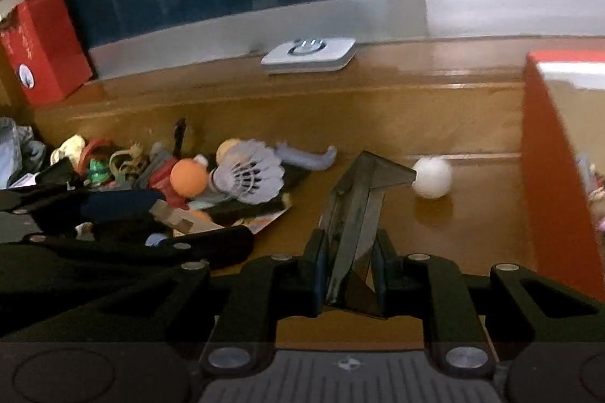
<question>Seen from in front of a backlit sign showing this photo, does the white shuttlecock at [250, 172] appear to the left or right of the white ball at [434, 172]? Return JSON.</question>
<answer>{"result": "left"}</answer>
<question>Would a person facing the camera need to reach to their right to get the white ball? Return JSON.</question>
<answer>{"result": "no"}</answer>
